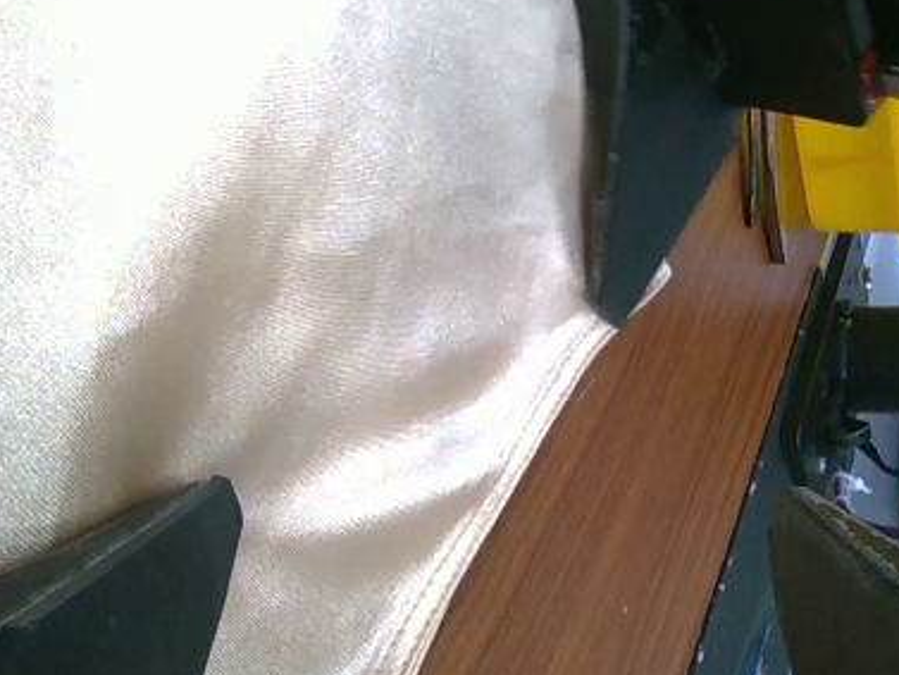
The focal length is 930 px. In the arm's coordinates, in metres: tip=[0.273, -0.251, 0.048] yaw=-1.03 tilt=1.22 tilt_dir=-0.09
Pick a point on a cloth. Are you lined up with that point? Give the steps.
Cloth: at (180, 103)
Where the gripper would land if it went straight down: (303, 486)
Error right in the picture ≈ -0.030 m
Error up in the picture ≈ 0.063 m
Picture right, in the arm's axes = (cos(yaw), sin(yaw)) = (cos(-1.03), sin(-1.03)) = (0.515, -0.857)
Picture up, in the arm's axes = (-sin(yaw), cos(yaw)) = (0.857, 0.515)
Move = error right · picture right + error up · picture up = -0.030 · (0.515, -0.857) + 0.063 · (0.857, 0.515) = (0.039, 0.058) m
Target = tip + move = (0.273, -0.251) + (0.039, 0.058) = (0.312, -0.193) m
Length of the move = √(0.039² + 0.058²) = 0.070 m
Lined up (within 0.02 m)? 0.070 ≥ 0.02, so no
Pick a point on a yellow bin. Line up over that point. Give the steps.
Yellow bin: at (869, 177)
Where the gripper would land if it went straight down: (303, 486)
Error right in the picture ≈ 0.384 m
Error up in the picture ≈ 0.124 m
Picture right, in the arm's axes = (cos(yaw), sin(yaw)) = (cos(-1.03), sin(-1.03)) = (0.515, -0.857)
Picture up, in the arm's axes = (-sin(yaw), cos(yaw)) = (0.857, 0.515)
Move = error right · picture right + error up · picture up = 0.384 · (0.515, -0.857) + 0.124 · (0.857, 0.515) = (0.304, -0.265) m
Target = tip + move = (0.273, -0.251) + (0.304, -0.265) = (0.577, -0.516) m
Length of the move = √(0.304² + (-0.265)²) = 0.403 m
Already lined up (within 0.02 m)? 0.403 ≥ 0.02, so no
